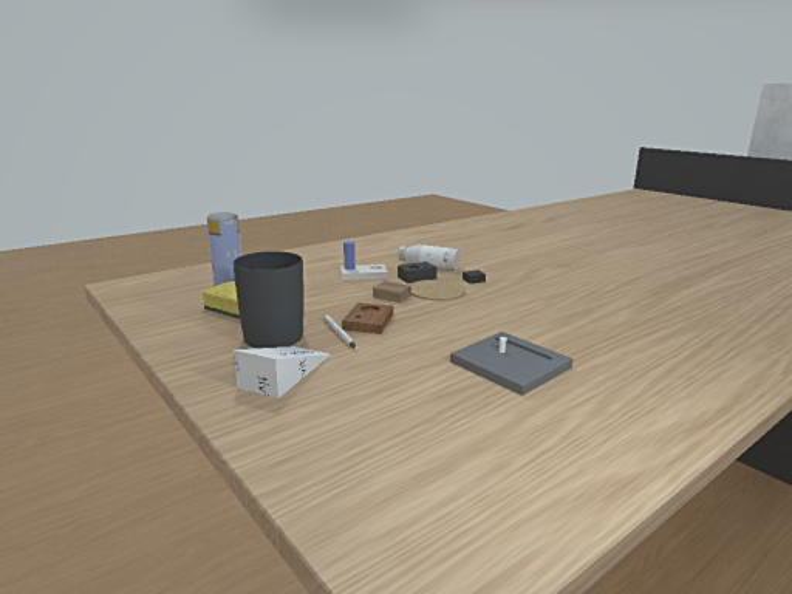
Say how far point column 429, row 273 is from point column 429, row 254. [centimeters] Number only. 6.9
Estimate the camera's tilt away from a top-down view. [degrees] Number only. 70
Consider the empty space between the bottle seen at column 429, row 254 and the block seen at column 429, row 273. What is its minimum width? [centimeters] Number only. 2.1
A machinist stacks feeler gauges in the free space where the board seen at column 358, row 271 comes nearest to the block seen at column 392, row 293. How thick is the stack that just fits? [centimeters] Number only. 7.0
